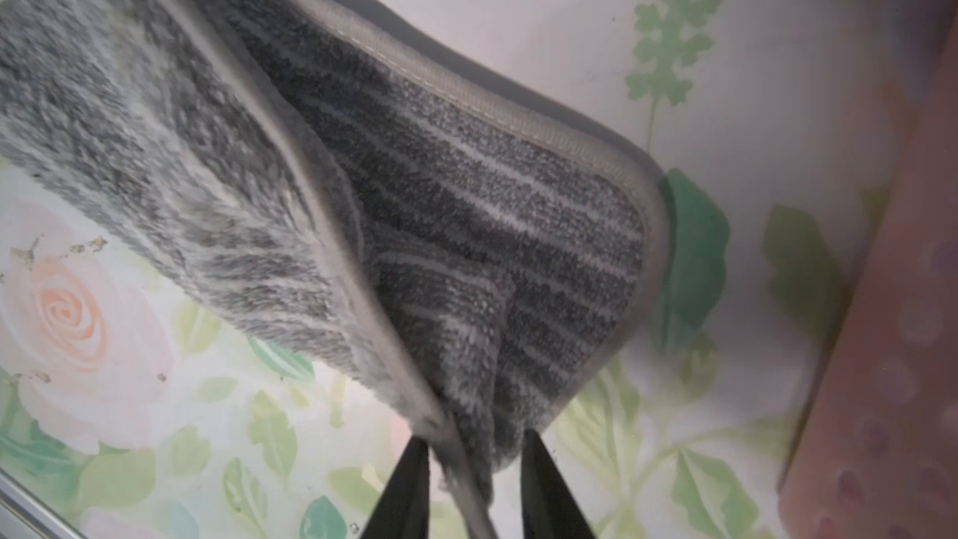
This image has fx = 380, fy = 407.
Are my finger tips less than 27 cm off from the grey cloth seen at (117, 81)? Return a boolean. true
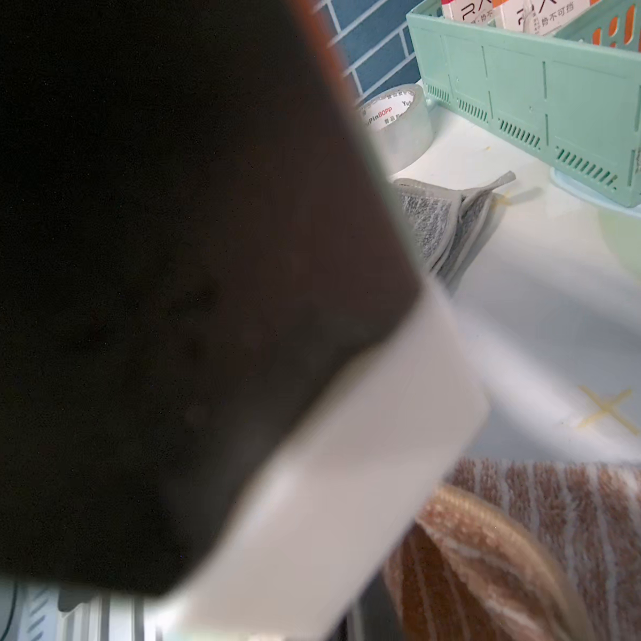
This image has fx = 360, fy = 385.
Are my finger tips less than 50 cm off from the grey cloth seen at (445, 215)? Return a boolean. true
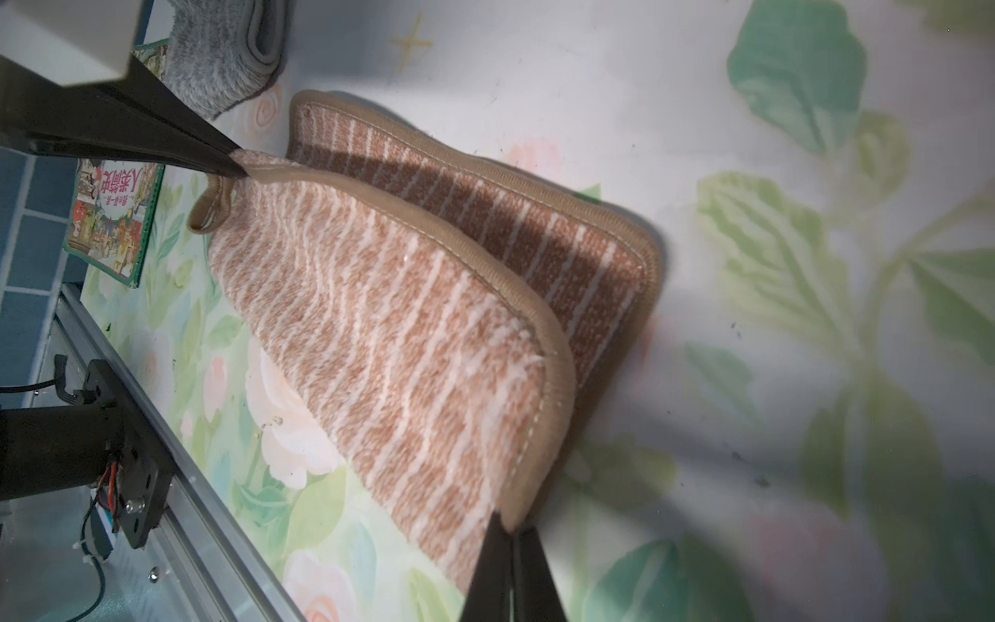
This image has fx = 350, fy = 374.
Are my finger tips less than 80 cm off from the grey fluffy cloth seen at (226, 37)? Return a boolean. true
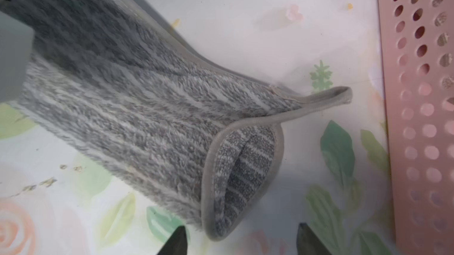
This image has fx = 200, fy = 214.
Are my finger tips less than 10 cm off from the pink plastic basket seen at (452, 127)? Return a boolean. false
